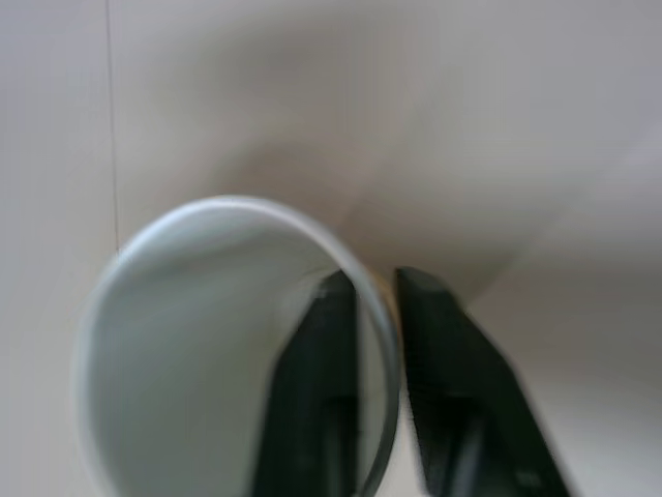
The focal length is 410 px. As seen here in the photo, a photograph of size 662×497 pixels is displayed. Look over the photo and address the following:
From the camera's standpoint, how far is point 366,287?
82 millimetres

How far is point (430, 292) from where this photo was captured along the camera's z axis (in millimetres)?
76

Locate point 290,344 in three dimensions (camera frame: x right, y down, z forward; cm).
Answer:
(-0.7, 1.6, 6.9)

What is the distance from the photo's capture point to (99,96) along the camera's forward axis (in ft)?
0.708

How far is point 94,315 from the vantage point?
3.82 inches

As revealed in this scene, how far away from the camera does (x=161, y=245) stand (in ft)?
0.325

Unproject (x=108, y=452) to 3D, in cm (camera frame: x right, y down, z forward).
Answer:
(-4.9, 4.5, 8.9)

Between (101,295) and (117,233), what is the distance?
0.460 ft

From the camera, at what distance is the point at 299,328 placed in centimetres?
7.1

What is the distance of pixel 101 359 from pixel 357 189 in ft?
0.347

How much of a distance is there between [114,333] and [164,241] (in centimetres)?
2.5

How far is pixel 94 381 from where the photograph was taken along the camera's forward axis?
94 mm

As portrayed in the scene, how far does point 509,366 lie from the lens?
0.066m

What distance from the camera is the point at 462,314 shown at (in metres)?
0.072

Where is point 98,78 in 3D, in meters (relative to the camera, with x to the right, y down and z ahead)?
(-0.124, -0.092, 0.215)
